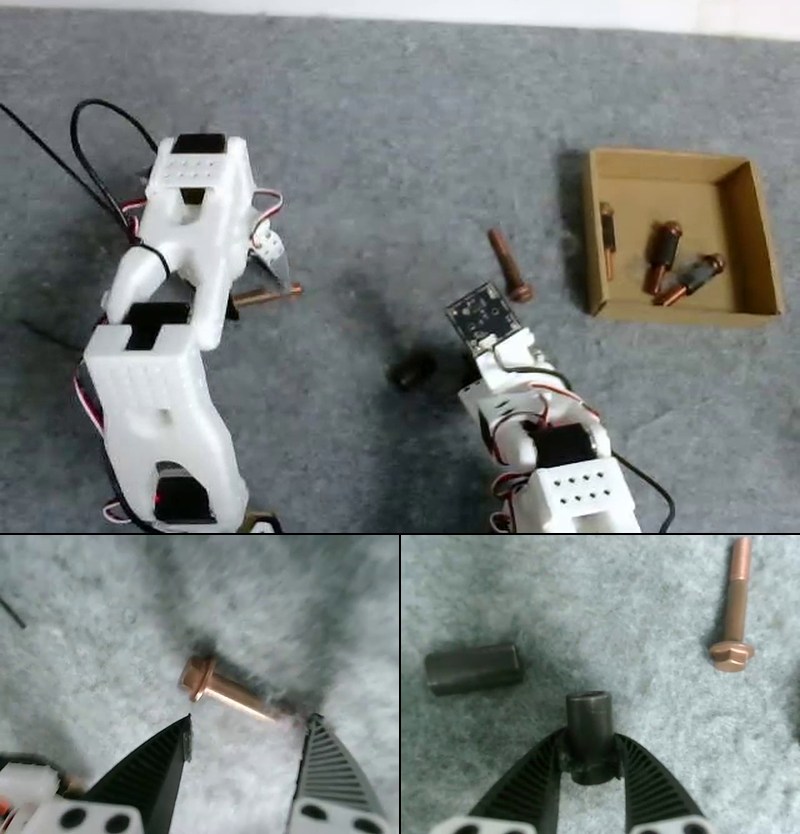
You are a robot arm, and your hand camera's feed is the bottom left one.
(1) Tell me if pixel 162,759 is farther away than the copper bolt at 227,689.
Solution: No
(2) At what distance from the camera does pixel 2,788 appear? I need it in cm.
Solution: Approximately 28.4cm
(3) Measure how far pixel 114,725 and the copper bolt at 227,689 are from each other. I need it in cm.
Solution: Approximately 10.6cm
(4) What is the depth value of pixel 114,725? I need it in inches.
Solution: Approximately 8.3in
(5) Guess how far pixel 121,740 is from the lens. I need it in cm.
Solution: Approximately 22.0cm
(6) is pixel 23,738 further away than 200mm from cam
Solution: Yes
